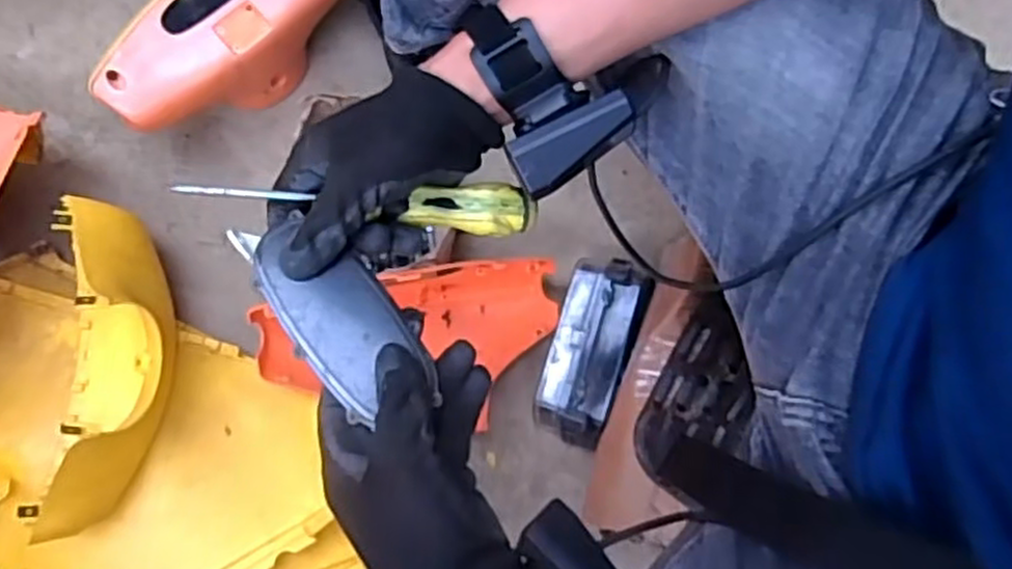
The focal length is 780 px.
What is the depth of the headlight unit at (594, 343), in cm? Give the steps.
Edge pixels: (628, 261), (564, 441)
True size ≈ 19.2 cm
Apparent size = √((628 − 564)² + (441 − 261)²) = 191 px
Depth = focal length × true size / apparent size = 780 × 19.2 / 191 = 78.4 cm
